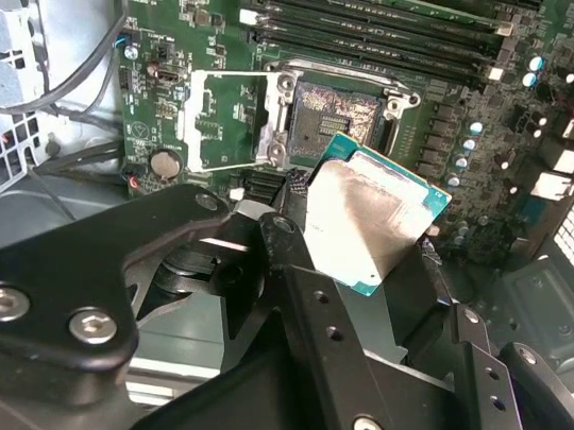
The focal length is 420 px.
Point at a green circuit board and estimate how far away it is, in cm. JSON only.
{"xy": [452, 63], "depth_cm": 26.0}
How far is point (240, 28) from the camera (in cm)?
25.3
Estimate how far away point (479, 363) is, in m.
0.094
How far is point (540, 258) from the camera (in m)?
0.300
